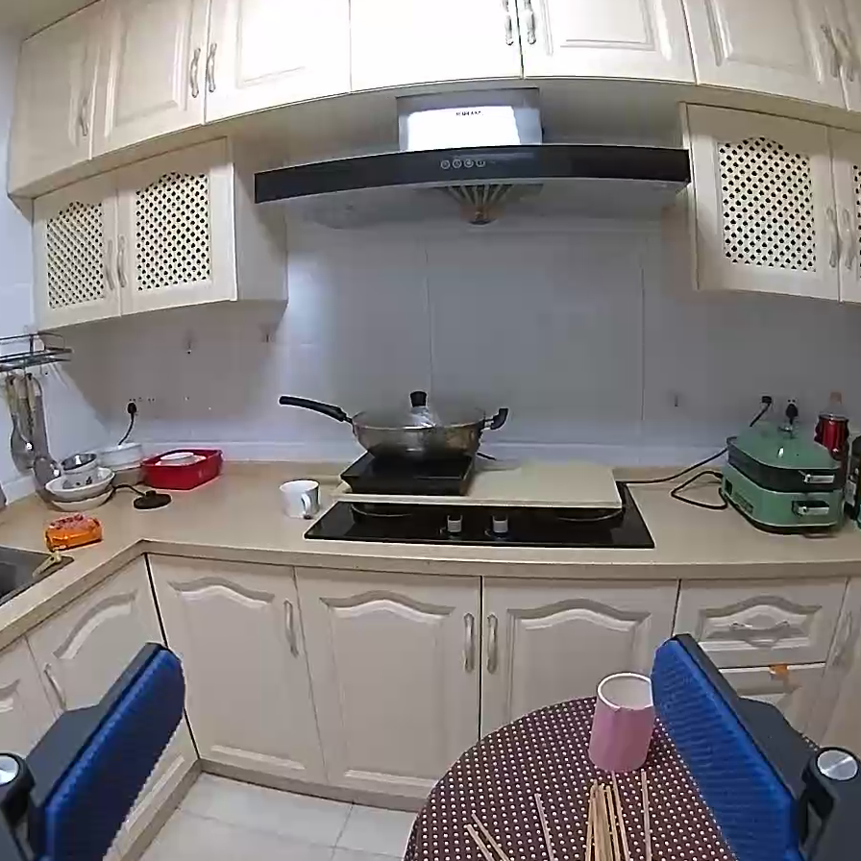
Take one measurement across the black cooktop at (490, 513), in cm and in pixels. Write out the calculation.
Real size: about 74.9 cm
Endpoints: (328, 511), (641, 515)
Size in pixels = sqrt((641 - 328)^2 + (515 - 511)^2) = 313 px
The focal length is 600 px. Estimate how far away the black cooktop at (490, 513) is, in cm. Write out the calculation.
Distance = focal length * real size / size in pixels = 600 * 74.9 / 313 = 143.6 cm
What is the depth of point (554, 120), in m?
1.23
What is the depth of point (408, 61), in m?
1.03
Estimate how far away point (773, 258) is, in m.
1.09
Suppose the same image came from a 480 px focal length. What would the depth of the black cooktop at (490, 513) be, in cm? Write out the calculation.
Distance = focal length * real size / size in pixels = 480 * 74.9 / 313 = 114.9 cm
